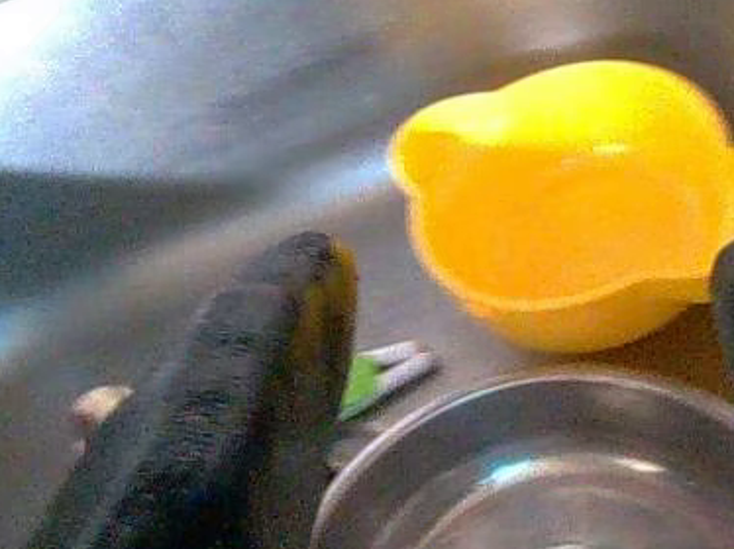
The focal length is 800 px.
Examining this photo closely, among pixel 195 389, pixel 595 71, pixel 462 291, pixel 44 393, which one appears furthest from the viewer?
pixel 44 393

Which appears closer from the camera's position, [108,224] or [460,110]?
[460,110]

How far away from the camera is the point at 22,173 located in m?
0.328

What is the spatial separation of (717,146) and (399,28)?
127 millimetres

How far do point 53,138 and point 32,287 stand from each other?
0.076 m

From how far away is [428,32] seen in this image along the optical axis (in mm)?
296

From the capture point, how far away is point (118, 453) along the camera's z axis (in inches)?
2.52

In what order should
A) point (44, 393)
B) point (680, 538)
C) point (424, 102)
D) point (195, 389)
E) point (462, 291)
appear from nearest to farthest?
1. point (195, 389)
2. point (680, 538)
3. point (462, 291)
4. point (424, 102)
5. point (44, 393)

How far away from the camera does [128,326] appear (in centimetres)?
35.9

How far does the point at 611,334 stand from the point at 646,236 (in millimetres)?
38

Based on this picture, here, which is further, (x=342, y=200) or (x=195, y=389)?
(x=342, y=200)

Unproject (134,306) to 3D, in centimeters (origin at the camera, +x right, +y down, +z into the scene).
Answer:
(-10.0, 1.3, 36.0)

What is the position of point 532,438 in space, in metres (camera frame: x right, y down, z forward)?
(0.051, 0.050, 0.240)

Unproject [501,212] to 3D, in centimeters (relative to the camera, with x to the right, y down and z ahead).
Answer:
(4.9, -2.3, 28.5)

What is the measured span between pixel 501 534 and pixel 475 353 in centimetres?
6.7

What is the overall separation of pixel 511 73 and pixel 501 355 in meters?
0.112

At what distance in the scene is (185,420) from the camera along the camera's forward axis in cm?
6.6

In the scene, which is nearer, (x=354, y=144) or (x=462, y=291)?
(x=462, y=291)

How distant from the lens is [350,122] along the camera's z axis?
32.4 cm

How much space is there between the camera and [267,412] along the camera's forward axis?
6.9cm

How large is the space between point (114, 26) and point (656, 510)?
241 mm

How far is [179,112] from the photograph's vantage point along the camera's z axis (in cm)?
31.5

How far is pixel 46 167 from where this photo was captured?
0.328 meters
